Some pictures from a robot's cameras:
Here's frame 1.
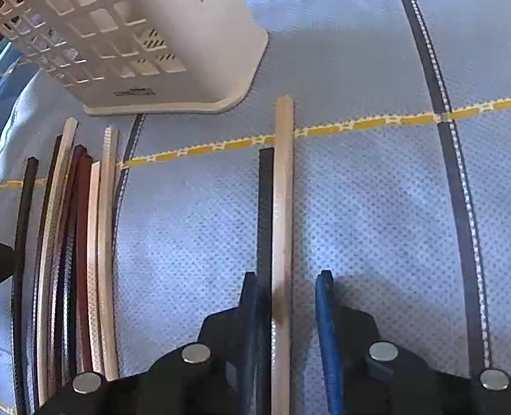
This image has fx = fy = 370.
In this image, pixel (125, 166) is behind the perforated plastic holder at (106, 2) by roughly 0.071 metres.
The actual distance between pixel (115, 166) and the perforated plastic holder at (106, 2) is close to 0.099 metres.
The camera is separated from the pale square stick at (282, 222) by 0.145 metres.
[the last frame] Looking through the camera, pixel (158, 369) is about 0.077 metres away.
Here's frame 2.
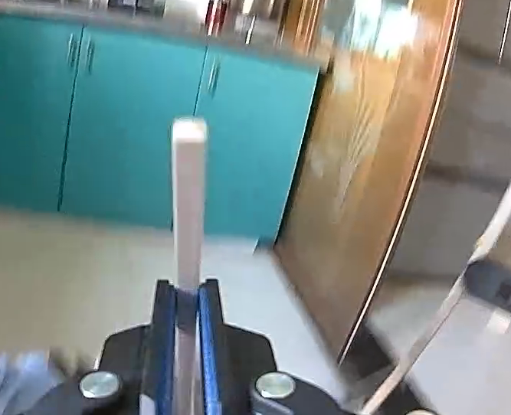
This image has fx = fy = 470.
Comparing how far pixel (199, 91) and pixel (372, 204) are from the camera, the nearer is pixel (372, 204).
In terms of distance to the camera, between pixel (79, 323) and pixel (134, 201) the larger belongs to pixel (134, 201).
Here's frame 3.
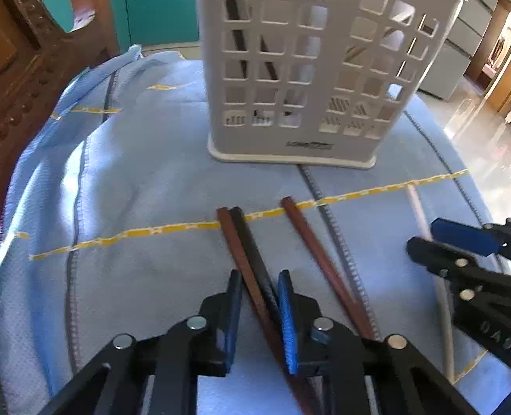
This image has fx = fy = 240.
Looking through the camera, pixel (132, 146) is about 0.163 metres away.
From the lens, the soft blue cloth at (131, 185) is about 0.146 metres away.
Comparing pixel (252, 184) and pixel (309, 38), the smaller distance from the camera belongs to pixel (309, 38).
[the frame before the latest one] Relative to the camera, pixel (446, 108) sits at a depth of 1.669 metres.
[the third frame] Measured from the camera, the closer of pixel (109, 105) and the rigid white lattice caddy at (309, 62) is the rigid white lattice caddy at (309, 62).
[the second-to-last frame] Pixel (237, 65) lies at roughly 1.562 metres from the camera.
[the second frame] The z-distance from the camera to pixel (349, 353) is 1.397 metres.
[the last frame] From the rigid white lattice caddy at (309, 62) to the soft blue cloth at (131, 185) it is 0.131 metres.
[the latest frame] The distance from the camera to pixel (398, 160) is 0.192 metres.
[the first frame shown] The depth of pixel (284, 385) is 0.121 metres.
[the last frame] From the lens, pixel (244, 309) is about 0.118 metres away.
